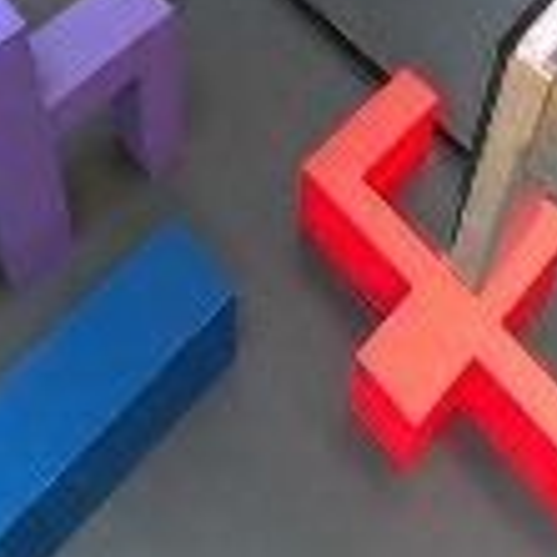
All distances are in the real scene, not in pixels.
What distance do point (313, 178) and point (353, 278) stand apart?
0.124 feet

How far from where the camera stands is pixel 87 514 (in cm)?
29.1

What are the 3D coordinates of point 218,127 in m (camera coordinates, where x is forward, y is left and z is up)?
(0.377, 0.029, 0.055)

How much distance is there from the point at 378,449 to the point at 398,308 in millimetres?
43

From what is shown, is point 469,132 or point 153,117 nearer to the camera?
point 153,117

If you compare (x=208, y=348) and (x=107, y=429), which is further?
(x=208, y=348)

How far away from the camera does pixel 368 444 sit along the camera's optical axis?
31.0 cm

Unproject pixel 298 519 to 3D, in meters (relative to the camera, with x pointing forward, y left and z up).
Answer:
(0.297, -0.007, -0.067)

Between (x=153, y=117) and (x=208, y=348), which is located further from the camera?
(x=153, y=117)

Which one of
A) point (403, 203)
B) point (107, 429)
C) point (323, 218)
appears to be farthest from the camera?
point (403, 203)

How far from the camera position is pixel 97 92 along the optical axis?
1.010ft

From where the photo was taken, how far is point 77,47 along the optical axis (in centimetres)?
30.4

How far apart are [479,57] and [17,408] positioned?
0.746 ft

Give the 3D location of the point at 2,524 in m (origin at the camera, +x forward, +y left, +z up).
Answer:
(0.255, 0.089, -0.059)

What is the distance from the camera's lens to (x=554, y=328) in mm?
334

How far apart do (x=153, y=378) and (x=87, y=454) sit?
2.9 centimetres

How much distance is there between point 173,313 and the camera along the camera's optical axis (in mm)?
290

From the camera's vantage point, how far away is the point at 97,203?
14.01 inches

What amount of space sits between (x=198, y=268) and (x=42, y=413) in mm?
69

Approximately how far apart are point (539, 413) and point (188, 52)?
0.22 m

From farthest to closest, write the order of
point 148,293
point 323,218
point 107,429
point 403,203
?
point 403,203 → point 323,218 → point 148,293 → point 107,429

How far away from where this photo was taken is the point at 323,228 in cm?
34.0

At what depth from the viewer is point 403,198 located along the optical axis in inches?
14.23
